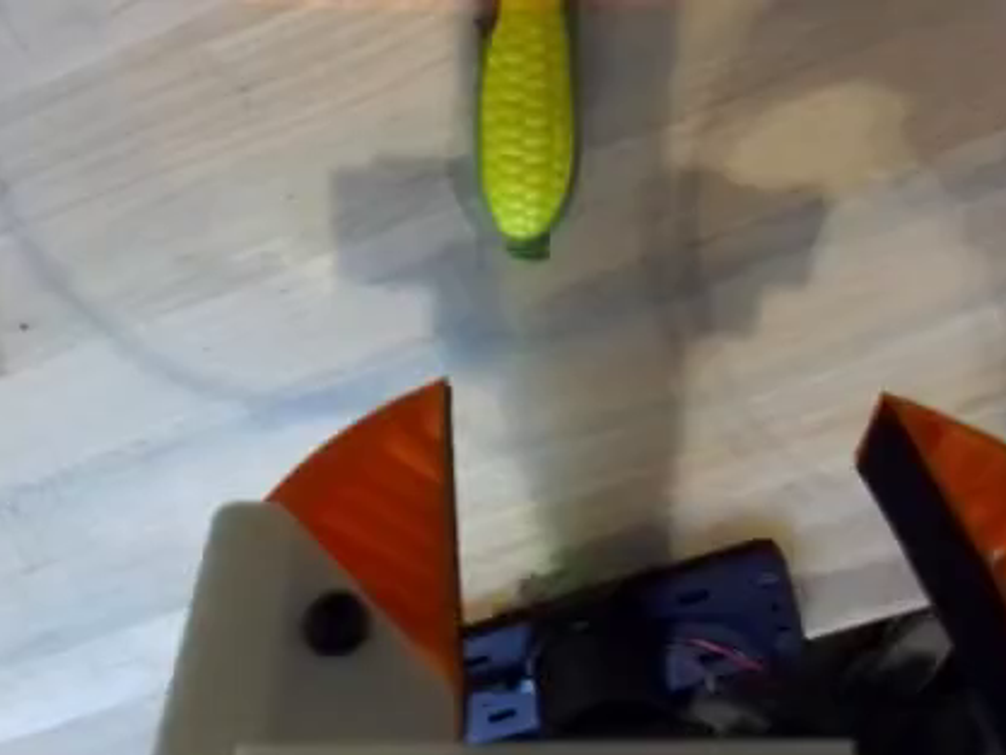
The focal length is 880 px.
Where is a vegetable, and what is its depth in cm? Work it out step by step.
Pixel: (527, 112)
Endpoints: (474, 130), (577, 130)
Size in pixels = 577 - 474 = 103 px
Actual size ≈ 3.6 cm
Distance = focal length * actual size / size in pixels = 880 * 3.6 / 103 = 30.8 cm
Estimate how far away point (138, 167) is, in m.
0.331
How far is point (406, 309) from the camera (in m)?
0.349
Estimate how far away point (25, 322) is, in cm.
35.1
